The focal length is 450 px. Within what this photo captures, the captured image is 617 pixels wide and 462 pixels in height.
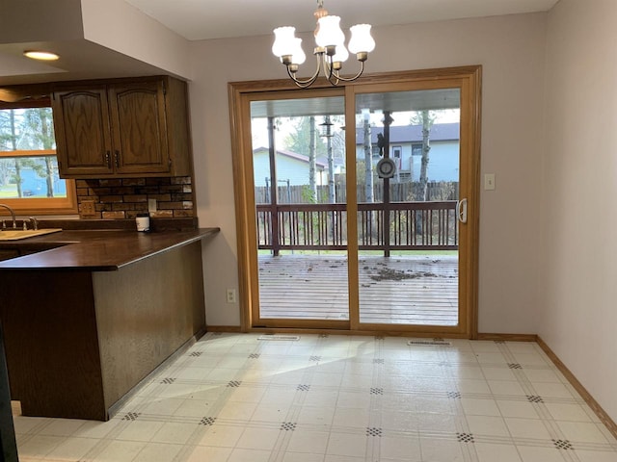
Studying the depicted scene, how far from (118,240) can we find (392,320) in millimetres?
2176

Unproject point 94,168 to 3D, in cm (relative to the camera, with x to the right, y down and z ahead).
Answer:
(-160, -46, 338)

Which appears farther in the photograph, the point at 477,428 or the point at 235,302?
the point at 235,302

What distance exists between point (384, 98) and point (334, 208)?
92 cm

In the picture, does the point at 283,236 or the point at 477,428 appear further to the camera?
the point at 283,236

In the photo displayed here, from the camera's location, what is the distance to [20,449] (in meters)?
2.23

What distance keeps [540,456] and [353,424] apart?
2.87ft

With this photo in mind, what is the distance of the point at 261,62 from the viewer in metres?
3.43

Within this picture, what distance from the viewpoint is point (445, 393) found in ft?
8.71

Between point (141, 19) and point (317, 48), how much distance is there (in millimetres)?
1360

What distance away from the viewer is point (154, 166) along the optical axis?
3.32 metres

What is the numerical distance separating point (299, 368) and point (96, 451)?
4.26 ft

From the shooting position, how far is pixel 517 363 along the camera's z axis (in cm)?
302

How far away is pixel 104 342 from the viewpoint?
247 centimetres

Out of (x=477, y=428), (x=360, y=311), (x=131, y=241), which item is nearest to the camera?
(x=477, y=428)

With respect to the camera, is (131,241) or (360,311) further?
(360,311)

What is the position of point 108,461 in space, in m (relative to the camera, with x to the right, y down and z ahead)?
(-0.94, 1.08, 2.12)

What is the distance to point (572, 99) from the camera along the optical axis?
270 cm

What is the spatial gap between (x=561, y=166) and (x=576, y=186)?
10.7 inches

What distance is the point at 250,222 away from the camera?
371 cm

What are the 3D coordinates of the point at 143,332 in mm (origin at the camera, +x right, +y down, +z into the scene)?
(-1046, 643, 2863)

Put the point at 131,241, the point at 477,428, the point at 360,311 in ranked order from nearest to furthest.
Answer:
the point at 477,428
the point at 131,241
the point at 360,311

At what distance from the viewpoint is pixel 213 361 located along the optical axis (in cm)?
320
